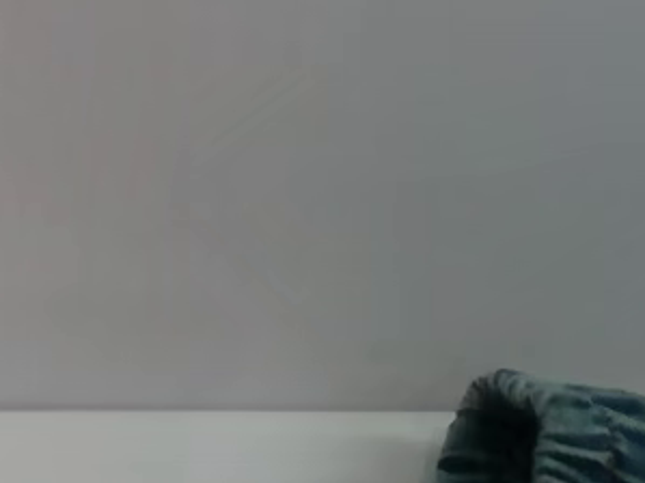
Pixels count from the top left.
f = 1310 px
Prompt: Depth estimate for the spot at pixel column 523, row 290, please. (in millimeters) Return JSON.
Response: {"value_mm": 342}

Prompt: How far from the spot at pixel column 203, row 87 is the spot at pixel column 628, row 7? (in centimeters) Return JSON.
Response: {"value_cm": 9.7}

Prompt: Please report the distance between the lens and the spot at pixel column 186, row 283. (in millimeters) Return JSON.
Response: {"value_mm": 316}

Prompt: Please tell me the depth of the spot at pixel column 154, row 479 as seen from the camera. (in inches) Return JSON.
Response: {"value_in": 12.4}

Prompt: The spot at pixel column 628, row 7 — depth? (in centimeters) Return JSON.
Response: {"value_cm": 30.0}

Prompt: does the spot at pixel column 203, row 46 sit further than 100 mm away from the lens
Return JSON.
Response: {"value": true}

